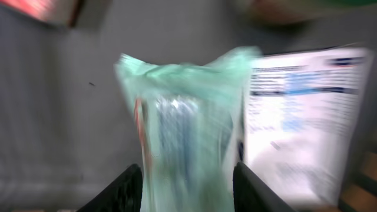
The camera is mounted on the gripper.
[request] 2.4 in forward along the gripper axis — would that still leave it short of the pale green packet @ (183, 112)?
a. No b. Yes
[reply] a. No
